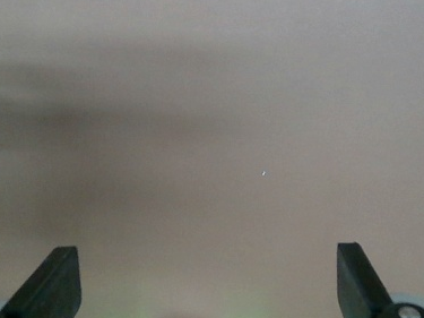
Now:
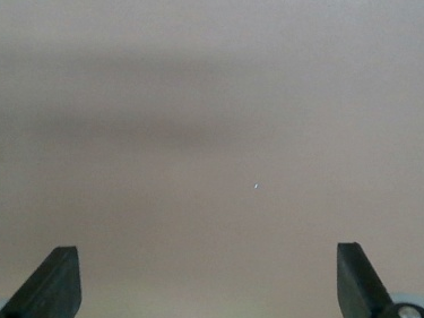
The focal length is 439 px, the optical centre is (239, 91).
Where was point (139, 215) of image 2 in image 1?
[144, 201]
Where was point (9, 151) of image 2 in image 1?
[12, 134]
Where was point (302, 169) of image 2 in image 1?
[311, 157]
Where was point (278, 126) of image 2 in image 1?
[287, 113]
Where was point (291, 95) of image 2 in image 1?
[301, 82]
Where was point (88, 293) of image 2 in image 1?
[91, 279]
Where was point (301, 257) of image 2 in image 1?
[307, 247]
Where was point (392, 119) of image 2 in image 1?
[405, 108]
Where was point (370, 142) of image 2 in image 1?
[381, 131]
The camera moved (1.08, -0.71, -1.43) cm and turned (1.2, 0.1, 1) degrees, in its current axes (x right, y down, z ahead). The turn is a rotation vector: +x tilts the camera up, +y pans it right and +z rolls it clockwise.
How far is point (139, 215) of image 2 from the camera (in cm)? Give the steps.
Match in image 1: (144, 201)
Lens distortion: small
Corrected for the turn = (144, 201) rotated by (-1.2, -0.1, -1) degrees = (145, 213)
Parallax in x = 145 - 139 = 6 px, too small to triangulate
Estimated depth ≈ 65.4 cm
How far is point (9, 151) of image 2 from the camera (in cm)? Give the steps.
Match in image 1: (12, 134)
Lens distortion: small
Corrected for the turn = (12, 134) rotated by (-1.2, -0.1, -1) degrees = (11, 147)
Parallax in y = 147 - 151 = -4 px, too small to triangulate
Estimated depth ≈ 63.8 cm
